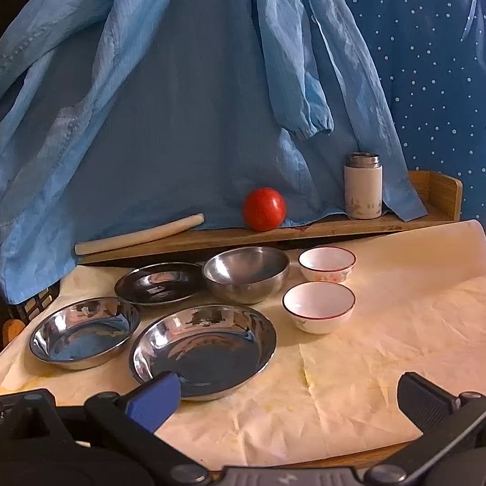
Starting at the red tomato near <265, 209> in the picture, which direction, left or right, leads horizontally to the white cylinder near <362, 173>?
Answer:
Right
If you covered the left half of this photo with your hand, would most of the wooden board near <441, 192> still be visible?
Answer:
Yes
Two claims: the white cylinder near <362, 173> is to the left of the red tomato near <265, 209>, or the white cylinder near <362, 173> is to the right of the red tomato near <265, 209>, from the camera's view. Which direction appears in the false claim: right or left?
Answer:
Left
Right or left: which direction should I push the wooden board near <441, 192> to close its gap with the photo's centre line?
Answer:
Left
